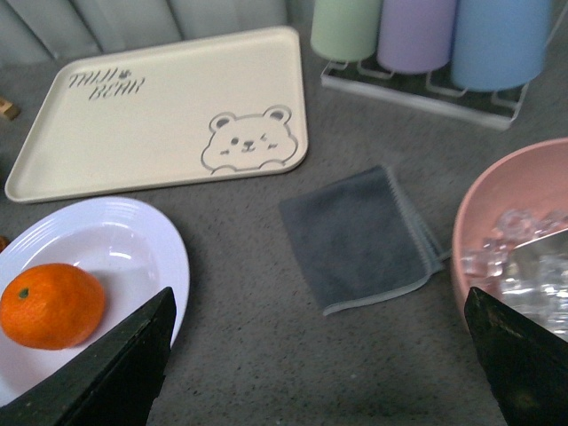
What translation of the gripper, in its own frame, lands the fingertips on the orange @ [51, 305]? Use centimeters. Roughly is fine. Return JSON. Use signs: + is right and up and forward.
Answer:
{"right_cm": -20, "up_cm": -13, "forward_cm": 13}
what's the side-to-side gap from the fingers to the cup rack @ [430, 92]
Use centimeters. Roughly is fine. Return JSON. Count right as positive.
Answer:
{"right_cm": 16}
How far does the hand need to go straight ahead to be even with the plate @ [204, 110]? Use centimeters. Roughly is fine. Return JSON.
Answer:
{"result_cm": 40}
How close are the fingertips to the pink bowl @ [529, 177], distance-wise? Use centimeters. Roughly is fine. Return JSON.
Answer:
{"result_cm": 25}
With a tolerance of 5.1 cm, is the gripper pointed at the plate @ [204, 110]? Return JSON.
Answer:
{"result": false}
Robot, how far are your fingertips from the grey cloth @ [366, 248]? Use centimeters. Roughly is fine. Return JSON.
Answer:
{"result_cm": 24}
Would the gripper still be short of the cup rack @ [430, 92] after advancing 76 cm in the direction it points? Return JSON.
Answer:
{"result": false}
